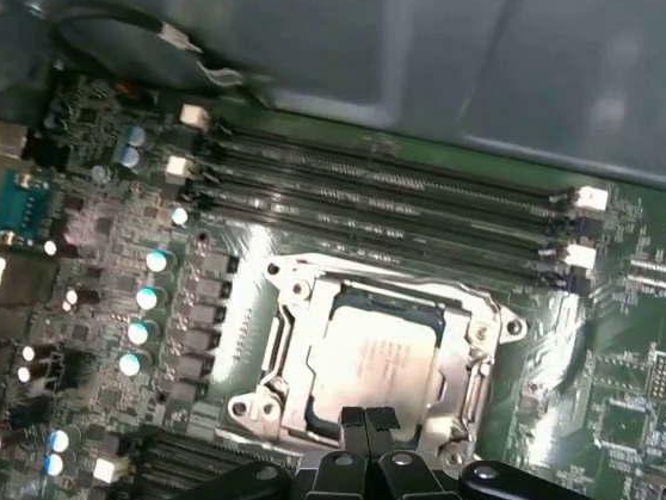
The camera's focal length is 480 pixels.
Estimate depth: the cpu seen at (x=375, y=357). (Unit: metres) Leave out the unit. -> 0.176
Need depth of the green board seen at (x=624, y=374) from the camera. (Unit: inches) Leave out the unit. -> 6.9
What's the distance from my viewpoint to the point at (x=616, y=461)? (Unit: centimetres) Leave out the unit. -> 17.2
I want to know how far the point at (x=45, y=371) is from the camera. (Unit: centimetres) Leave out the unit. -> 19.1
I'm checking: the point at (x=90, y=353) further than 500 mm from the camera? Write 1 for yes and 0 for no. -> 0
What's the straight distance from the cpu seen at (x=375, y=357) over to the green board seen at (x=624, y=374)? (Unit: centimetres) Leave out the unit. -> 9.3
